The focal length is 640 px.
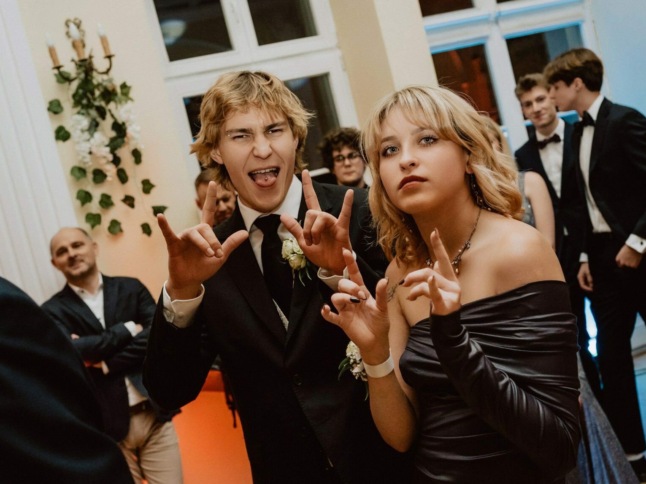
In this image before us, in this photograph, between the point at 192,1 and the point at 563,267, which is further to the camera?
the point at 192,1

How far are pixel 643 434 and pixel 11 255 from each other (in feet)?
11.0

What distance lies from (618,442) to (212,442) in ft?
6.68

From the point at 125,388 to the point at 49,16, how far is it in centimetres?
207

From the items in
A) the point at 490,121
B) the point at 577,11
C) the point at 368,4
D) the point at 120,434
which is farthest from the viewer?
the point at 577,11

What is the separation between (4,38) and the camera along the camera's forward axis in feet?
11.2

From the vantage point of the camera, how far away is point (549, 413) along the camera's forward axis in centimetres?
126

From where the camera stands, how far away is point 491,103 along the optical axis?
4.75 metres

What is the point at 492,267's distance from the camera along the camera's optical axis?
4.42ft

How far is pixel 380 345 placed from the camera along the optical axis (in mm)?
1350

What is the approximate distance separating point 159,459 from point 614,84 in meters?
4.12

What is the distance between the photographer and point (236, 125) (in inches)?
67.5

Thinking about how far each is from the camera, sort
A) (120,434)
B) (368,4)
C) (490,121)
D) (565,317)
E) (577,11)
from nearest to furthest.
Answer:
(565,317) < (490,121) < (120,434) < (368,4) < (577,11)

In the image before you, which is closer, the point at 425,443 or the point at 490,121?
the point at 425,443

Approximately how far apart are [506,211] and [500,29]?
368 centimetres

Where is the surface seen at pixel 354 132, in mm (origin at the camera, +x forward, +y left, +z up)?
(3698, -183, 636)

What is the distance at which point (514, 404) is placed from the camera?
3.95 feet

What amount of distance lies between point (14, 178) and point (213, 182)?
2.39 meters

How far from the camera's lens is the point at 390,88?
402cm

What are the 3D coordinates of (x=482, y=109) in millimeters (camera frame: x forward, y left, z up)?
(4740, -1181, 985)

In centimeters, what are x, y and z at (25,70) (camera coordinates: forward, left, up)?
(343, 159, 92)

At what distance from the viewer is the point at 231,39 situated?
4.26 metres

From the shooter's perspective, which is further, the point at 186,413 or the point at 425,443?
the point at 186,413
